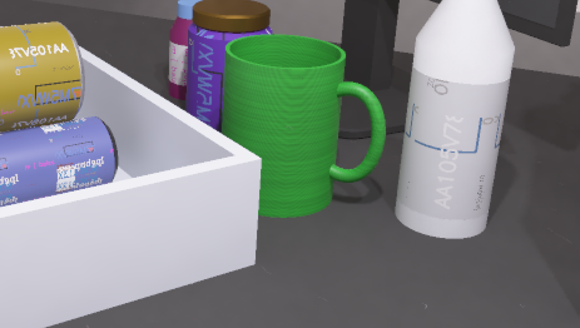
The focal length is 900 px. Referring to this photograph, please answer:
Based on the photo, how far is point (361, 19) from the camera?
886mm

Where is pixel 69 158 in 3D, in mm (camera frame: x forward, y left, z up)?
(622, 155, 4)

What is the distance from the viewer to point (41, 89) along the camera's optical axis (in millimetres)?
605

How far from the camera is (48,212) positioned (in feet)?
1.570

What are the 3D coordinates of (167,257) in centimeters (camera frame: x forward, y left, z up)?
(54.1, 7.4, -5.6)

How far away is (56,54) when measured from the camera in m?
0.611

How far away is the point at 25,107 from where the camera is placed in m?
0.604

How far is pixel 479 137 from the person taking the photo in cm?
61.3

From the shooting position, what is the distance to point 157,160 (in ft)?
2.126

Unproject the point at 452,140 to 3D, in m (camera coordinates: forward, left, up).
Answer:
(0.613, -0.109, 0.016)

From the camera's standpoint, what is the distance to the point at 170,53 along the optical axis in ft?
2.808

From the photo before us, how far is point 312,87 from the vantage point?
616mm
